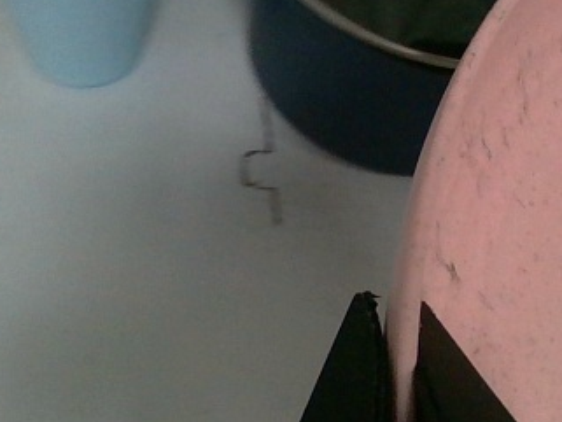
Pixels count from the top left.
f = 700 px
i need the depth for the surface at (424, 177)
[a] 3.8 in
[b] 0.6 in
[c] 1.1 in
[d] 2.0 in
a
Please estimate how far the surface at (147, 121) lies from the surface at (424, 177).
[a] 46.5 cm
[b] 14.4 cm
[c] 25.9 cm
c
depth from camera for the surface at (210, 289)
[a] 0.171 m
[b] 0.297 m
b
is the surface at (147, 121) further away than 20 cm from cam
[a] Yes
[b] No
a
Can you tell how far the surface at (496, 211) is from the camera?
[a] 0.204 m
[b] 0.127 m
b
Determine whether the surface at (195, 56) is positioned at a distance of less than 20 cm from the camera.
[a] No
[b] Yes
a
